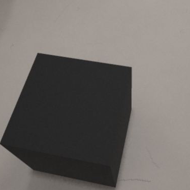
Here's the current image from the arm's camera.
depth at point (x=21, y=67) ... 18cm
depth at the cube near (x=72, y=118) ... 11cm
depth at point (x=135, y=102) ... 16cm
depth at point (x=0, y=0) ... 21cm
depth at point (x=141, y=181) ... 14cm
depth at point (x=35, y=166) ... 14cm
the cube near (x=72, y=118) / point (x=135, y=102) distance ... 6cm
